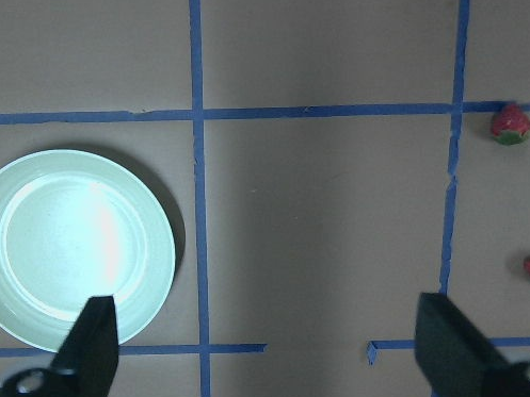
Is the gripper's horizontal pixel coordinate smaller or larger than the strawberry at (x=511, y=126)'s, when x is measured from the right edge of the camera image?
larger
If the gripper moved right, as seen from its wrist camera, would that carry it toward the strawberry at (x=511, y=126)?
yes
